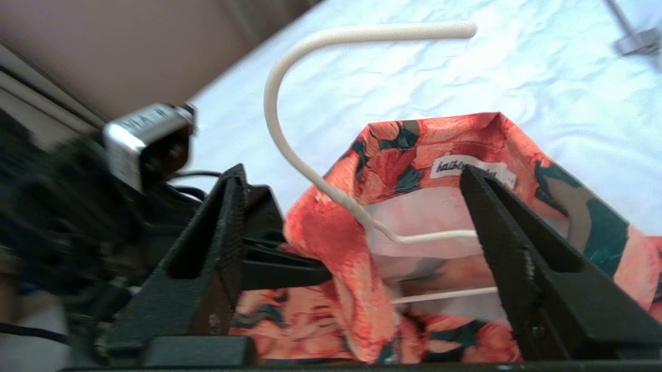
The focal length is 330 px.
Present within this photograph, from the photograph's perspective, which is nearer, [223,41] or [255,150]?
[255,150]

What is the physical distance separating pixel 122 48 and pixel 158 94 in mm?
206

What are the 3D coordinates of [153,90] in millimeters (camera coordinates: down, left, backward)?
(-385, 711, -1319)

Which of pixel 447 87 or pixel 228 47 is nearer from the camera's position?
pixel 447 87

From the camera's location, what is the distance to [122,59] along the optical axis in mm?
1188

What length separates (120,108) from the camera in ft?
4.153

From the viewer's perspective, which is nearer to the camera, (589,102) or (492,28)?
(589,102)

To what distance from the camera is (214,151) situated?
2.263 feet

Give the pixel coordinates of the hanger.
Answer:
[276,131]

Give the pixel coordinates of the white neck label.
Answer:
(455, 168)

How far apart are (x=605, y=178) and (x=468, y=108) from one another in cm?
21.8

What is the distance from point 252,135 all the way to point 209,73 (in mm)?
924

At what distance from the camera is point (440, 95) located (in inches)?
23.05

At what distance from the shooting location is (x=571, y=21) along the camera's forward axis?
22.40 inches

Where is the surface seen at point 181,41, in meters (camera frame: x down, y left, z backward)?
(-0.571, 0.589, -1.295)

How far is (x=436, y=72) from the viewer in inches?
24.20

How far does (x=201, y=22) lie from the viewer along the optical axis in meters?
1.313

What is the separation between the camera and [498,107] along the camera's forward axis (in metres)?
0.536

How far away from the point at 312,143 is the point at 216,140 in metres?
0.221
